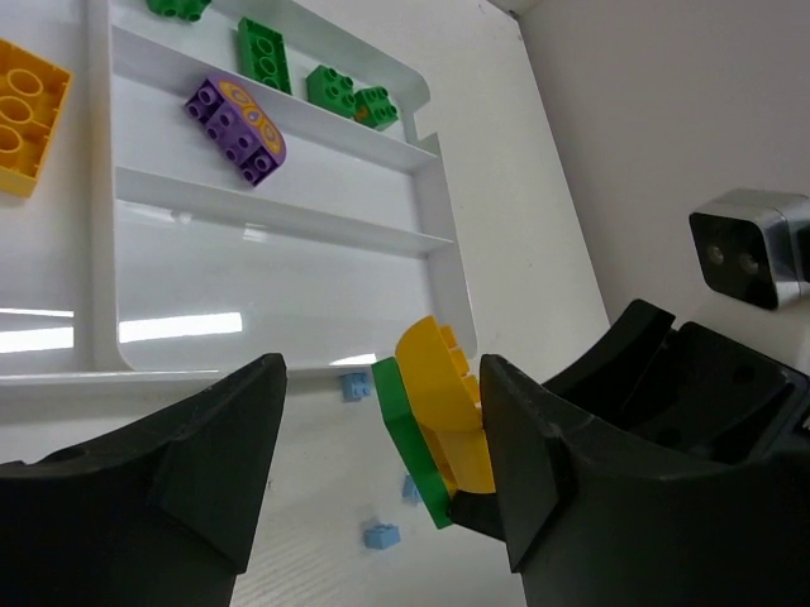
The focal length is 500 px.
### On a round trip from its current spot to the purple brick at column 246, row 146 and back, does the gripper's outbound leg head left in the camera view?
Yes.

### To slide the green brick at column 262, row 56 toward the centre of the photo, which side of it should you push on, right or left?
Left.

